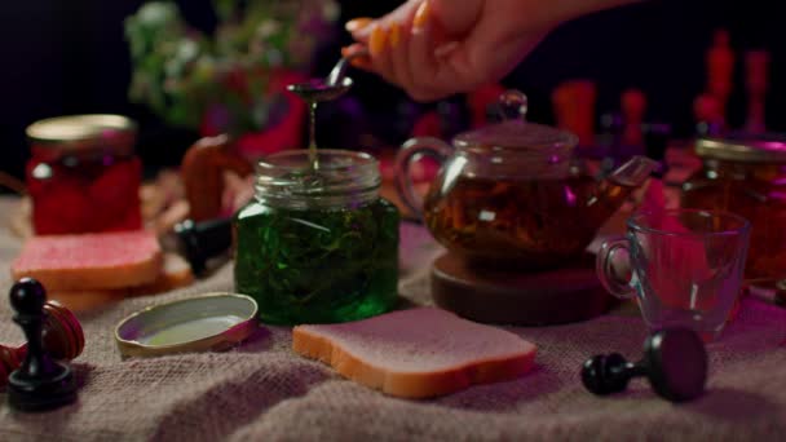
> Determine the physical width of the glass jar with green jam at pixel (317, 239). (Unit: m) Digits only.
0.093
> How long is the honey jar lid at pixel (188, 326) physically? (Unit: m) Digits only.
0.081
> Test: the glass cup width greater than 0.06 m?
yes
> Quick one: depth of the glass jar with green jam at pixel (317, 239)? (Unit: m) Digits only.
0.823
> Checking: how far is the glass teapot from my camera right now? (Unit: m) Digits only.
0.840
